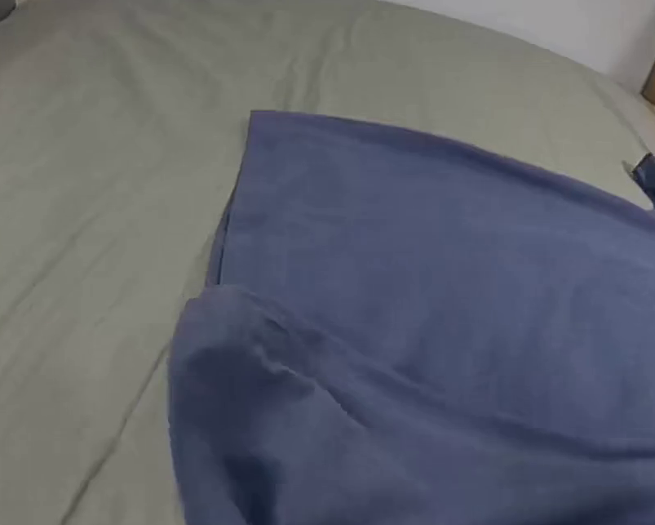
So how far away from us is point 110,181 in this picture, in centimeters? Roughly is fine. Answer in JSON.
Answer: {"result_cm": 30}
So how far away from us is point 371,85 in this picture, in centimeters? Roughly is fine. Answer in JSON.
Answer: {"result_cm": 50}
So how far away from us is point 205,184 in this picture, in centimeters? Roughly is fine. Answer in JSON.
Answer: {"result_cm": 31}
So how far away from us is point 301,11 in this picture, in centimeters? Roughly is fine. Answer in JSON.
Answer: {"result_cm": 73}
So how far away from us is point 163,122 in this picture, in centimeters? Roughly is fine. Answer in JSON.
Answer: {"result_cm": 37}
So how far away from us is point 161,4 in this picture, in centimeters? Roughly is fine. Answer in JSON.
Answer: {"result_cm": 70}
